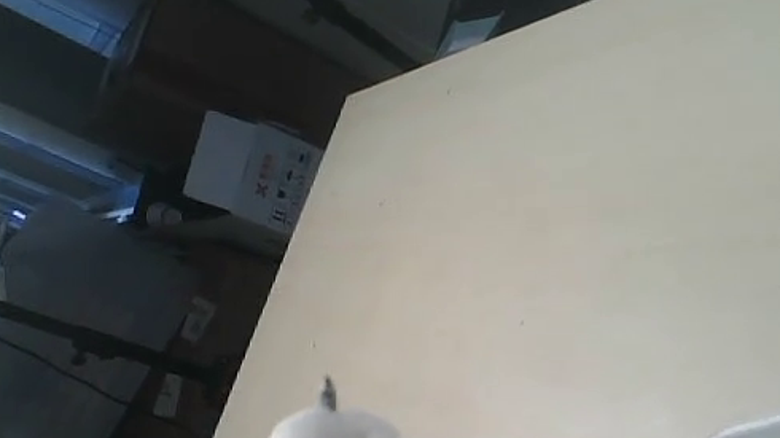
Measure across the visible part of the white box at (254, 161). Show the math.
Physical size ≈ 20.5 cm
Opposite edges: (232, 212), (270, 126)
Size in the image = √((270 - 232)² + (212 - 126)²) = 94 px
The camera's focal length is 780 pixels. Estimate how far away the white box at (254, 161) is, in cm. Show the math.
Distance from the camera = focal length · physical size / size in the image = 780 · 20.5 / 94 = 170.1 cm
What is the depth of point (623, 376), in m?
0.436
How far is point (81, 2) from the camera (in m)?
2.049
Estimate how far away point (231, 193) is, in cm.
164.1
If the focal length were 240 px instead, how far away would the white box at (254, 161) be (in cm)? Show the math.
Distance from the camera = focal length · physical size / size in the image = 240 · 20.5 / 94 = 52.3 cm
